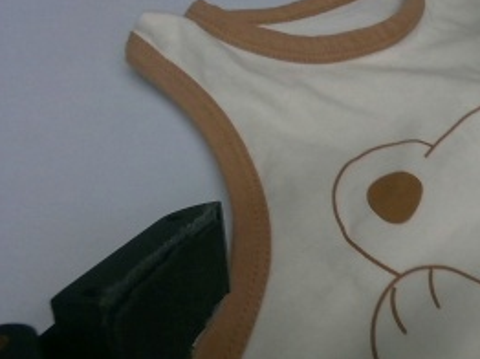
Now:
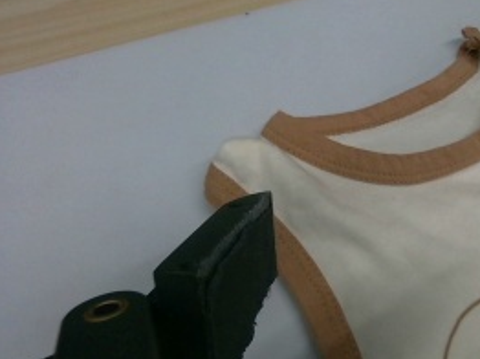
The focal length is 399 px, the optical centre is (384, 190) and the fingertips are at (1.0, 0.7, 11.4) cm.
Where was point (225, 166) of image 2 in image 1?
[145, 34]
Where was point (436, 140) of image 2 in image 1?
[345, 28]
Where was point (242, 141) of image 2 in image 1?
[161, 14]
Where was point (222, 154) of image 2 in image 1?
[141, 24]
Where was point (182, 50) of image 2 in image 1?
out of view
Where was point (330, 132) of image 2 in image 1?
[249, 22]
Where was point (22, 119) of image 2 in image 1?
out of view
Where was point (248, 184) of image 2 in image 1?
[166, 50]
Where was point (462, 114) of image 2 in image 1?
[372, 13]
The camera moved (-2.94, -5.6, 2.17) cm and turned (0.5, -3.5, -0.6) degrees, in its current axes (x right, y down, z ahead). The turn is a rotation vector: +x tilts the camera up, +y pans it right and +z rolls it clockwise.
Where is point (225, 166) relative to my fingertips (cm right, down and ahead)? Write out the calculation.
Match in image 1: (145, 34)
Lens distortion: small
Corrected for the turn = (145, 34) rotated by (-0.5, 3.5, 0.6) degrees = (179, 41)
Disparity in y = 41 − 166 = -125 px
Pixels from centre = 41 − 190 = -149 px
Depth = (focal length × move down − pixels from centre × move ahead) / disparity = (399 × (-5.6) − (-149) × 2.17) / (-125) = (-2234.4 − (-323.33)) / (-125) = -1911.07 / (-125) = 15.3 cm
Right of the camera = (x − centre x) × depth / focal length = (225 − 384) × 15.3 / 399 = -6.1 cm
Down from the camera = (y − centre y) × depth / focal length = (166 − 190) × 15.3 / 399 = -0.9 cm
From the fingertips = (right, down, depth) − fingertips = (-6.1, -0.9, 15.3) − (1.0, 0.7, 11.4) = (-7.1, -1.6, 3.9) cm
Is that point where the fingertips would close? no
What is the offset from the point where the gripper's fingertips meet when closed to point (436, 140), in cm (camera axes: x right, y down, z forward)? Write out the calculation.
Match in image 1: (345, 28)
Lens distortion: small
Corrected for the turn = (345, 28) rotated by (-0.5, 3.5, 0.6) degrees = (371, 32)
Disparity in y = 32 − 140 = -108 px
Pixels from centre = 32 − 190 = -158 px
Depth = (focal length × move down − pixels from centre × move ahead) / disparity = (399 × (-5.6) − (-158) × 2.17) / (-108) = (-2234.4 − (-342.86)) / (-108) = -1891.54 / (-108) = 17.5 cm
Right of the camera = (x − centre x) × depth / focal length = (436 − 384) × 17.5 / 399 = 2.3 cm
Down from the camera = (y − centre y) × depth / focal length = (140 − 190) × 17.5 / 399 = -2.2 cm
From the fingertips = (right, down, depth) − fingertips = (2.3, -2.2, 17.5) − (1.0, 0.7, 11.4) = (1.3, -2.9, 6.1) cm
Is that point where the fingertips would close? no
